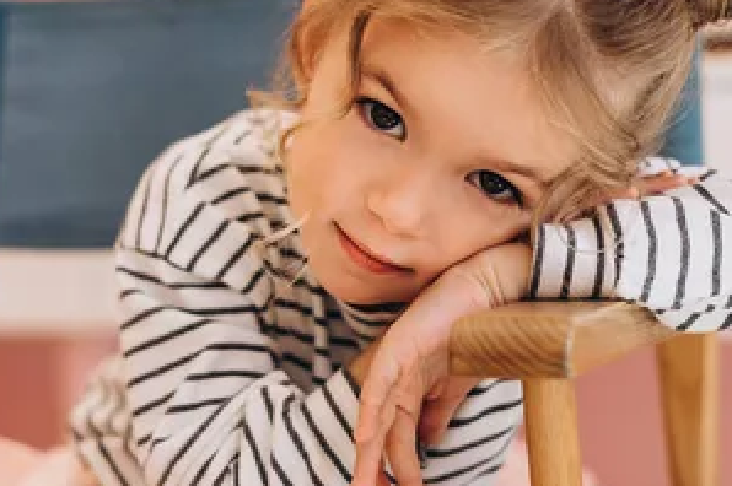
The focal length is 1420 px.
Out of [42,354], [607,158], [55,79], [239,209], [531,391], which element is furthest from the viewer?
[42,354]

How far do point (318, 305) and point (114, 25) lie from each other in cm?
45

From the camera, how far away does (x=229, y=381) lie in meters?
0.78

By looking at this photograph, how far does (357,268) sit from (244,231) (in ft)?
0.42

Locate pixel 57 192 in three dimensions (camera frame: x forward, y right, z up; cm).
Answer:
(119, -26, 4)

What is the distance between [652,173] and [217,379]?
10.4 inches

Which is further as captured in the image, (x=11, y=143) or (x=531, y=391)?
(x=11, y=143)

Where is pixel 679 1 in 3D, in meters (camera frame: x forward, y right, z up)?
(0.67, 0.15, 0.11)

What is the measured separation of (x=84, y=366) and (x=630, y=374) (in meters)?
0.77

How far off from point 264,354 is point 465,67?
238 millimetres

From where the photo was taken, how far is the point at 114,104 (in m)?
1.18

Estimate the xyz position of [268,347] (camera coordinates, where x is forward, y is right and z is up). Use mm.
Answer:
(816, -56, -60)

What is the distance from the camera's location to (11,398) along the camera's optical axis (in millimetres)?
2104

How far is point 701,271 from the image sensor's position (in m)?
0.68

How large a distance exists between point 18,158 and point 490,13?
66 centimetres

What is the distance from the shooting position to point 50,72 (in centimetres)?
120

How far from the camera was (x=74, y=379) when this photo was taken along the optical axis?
2035 mm

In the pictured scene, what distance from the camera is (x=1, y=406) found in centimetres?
211

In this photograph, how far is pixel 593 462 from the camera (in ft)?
5.93

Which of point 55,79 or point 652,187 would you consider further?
point 55,79

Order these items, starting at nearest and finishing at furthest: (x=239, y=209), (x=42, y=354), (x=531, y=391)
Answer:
(x=531, y=391) → (x=239, y=209) → (x=42, y=354)

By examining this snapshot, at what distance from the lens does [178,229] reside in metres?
0.81
